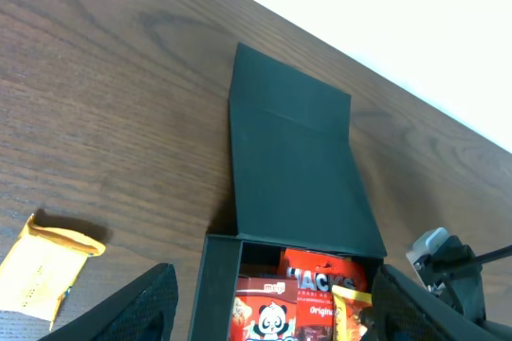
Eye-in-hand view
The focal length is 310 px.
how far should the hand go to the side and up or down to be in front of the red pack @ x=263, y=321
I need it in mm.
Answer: Left: 8 mm and down: 168 mm
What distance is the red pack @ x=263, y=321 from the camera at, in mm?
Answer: About 273 mm
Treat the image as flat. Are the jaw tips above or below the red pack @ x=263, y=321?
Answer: Above
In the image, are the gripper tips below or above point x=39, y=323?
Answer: Above
